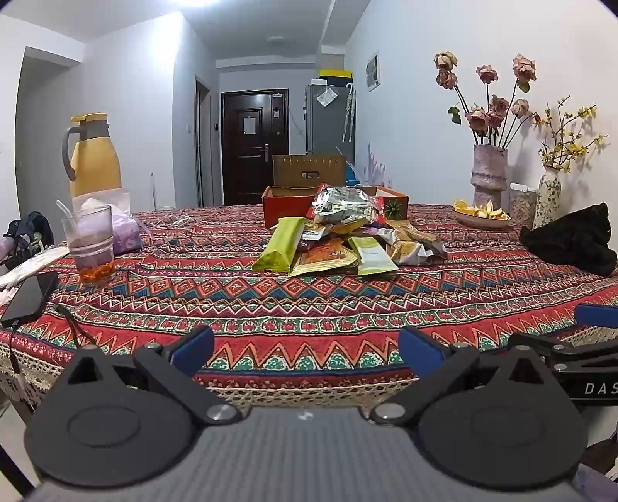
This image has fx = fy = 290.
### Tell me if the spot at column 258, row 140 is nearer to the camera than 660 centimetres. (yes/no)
Yes

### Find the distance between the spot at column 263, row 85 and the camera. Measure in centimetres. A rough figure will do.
~413 centimetres

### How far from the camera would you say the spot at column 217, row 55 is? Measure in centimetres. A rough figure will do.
~349 centimetres

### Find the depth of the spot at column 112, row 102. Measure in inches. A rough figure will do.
~87 inches

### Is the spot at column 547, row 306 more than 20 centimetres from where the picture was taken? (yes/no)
Yes

